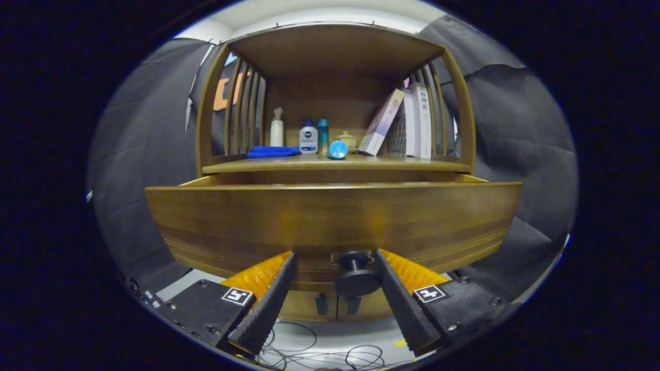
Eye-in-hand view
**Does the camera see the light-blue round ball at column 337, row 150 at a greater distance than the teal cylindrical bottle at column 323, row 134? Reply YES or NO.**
NO.

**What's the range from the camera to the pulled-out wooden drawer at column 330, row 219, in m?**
Around 0.131 meters.

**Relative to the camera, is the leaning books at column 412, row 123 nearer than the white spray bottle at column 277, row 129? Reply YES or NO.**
YES.

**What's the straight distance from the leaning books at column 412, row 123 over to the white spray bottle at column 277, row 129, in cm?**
Around 42.7 centimeters.

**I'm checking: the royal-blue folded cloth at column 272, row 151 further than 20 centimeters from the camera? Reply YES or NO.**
YES.

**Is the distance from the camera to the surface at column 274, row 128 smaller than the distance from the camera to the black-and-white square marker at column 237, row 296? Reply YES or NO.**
NO.

